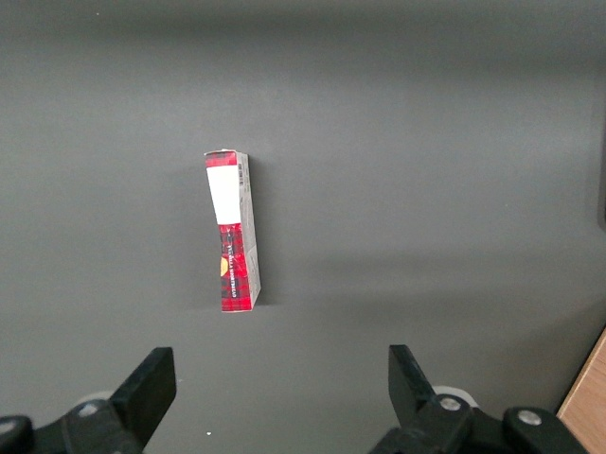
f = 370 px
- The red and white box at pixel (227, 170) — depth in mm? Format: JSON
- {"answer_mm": 438}
